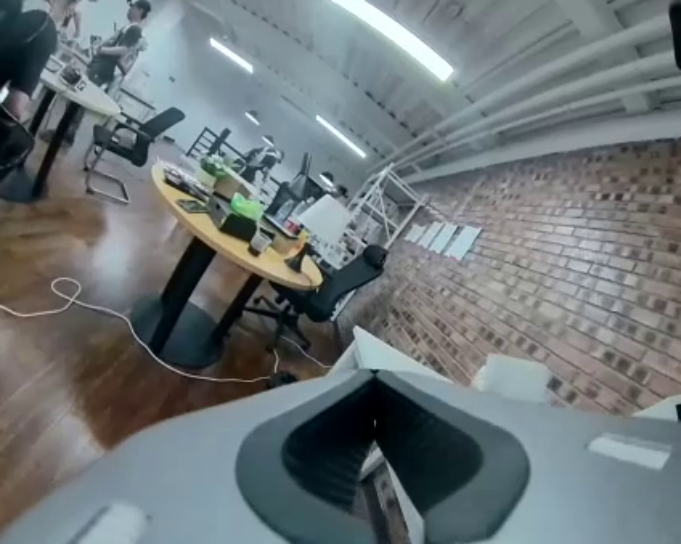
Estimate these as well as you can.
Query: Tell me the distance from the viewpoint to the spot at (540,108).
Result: Roughly 1113 mm
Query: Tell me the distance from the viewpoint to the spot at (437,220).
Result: Roughly 2243 mm
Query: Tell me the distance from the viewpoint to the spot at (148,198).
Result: Roughly 2259 mm
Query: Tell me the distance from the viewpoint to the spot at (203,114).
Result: Roughly 3842 mm
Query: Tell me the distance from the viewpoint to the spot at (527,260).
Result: Roughly 1056 mm
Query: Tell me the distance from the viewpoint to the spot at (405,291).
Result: Roughly 2021 mm
